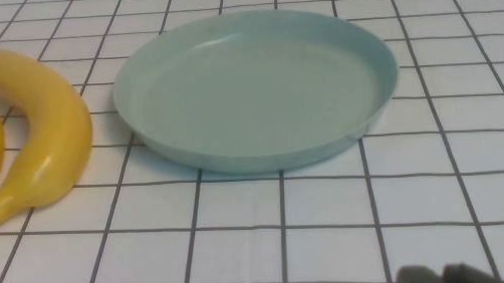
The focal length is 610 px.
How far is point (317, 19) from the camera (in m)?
0.509
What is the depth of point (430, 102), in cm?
43.4
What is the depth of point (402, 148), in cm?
39.6
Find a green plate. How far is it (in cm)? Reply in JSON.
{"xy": [256, 87], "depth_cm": 46.8}
